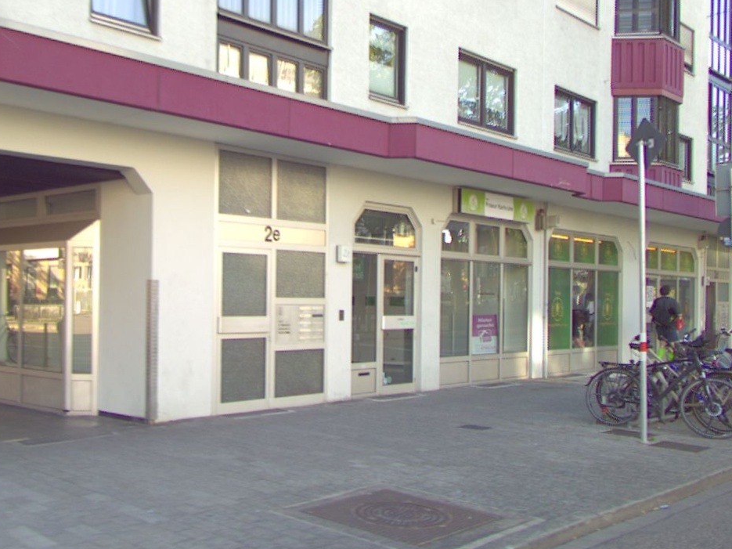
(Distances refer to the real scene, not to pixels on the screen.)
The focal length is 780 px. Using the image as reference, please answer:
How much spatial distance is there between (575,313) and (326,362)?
7715mm

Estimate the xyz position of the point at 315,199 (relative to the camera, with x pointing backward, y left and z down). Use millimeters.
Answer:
(-11152, 726, -1025)

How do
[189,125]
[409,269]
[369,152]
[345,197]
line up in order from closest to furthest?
1. [189,125]
2. [369,152]
3. [345,197]
4. [409,269]

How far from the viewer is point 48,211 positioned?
11.8 m

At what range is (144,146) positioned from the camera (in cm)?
883

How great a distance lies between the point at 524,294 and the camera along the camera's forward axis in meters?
16.1

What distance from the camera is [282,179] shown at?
1063cm

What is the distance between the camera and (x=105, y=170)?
887 cm

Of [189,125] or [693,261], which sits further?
[693,261]

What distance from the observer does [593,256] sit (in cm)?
1805

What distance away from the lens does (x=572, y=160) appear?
14314 mm

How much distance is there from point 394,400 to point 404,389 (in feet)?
4.23

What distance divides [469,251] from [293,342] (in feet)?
15.2

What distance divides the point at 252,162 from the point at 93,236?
90.1 inches

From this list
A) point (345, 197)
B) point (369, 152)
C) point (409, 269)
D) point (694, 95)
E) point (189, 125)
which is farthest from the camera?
point (694, 95)

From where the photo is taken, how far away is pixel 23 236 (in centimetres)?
1005

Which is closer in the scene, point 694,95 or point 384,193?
point 384,193

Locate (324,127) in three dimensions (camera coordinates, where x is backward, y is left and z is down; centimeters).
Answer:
(-979, 53, -176)

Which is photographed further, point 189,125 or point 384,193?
point 384,193

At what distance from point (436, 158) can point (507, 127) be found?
14.2 feet

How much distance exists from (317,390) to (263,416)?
1.70 meters

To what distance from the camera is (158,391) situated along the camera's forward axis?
891 centimetres

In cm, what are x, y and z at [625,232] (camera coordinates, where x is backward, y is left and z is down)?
(-1899, -569, -90)
